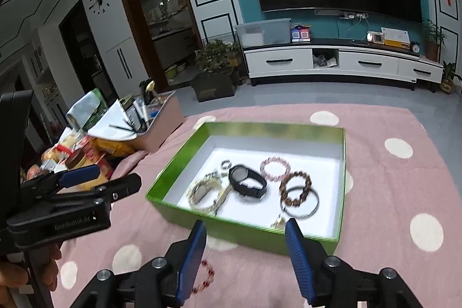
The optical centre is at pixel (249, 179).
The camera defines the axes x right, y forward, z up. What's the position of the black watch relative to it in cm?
-1.3, 35.1, 0.1

